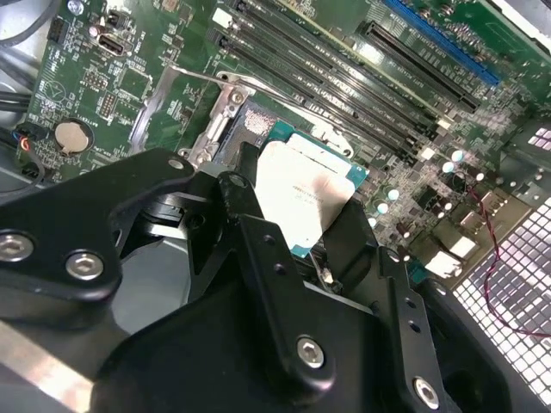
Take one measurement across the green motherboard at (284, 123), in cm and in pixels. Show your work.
Physical size ≈ 32.7 cm
Edges: (32, 123), (524, 123)
Apparent size = 524 - 32 = 492 px
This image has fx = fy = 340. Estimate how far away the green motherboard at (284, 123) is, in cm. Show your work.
Depth = focal length · physical size / apparent size = 340 · 32.7 / 492 = 22.6 cm
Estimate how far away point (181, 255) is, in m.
0.248
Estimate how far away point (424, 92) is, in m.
0.218
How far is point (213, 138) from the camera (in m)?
0.218
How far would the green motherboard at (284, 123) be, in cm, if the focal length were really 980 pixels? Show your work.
Depth = focal length · physical size / apparent size = 980 · 32.7 / 492 = 65.1 cm
